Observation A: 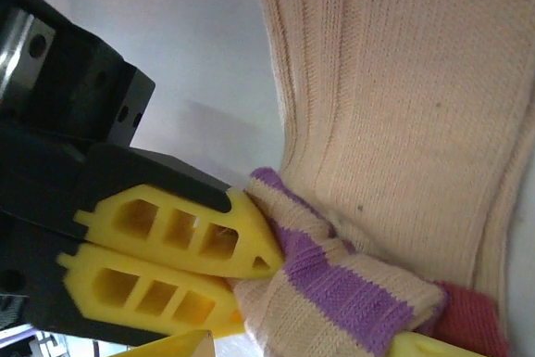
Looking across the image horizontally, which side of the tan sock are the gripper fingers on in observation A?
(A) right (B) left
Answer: B
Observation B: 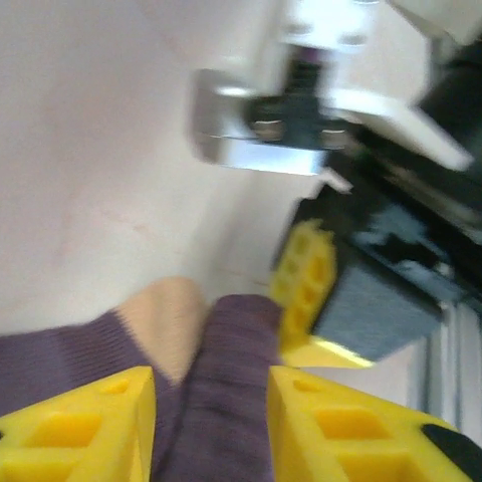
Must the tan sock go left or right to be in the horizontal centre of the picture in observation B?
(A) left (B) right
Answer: B
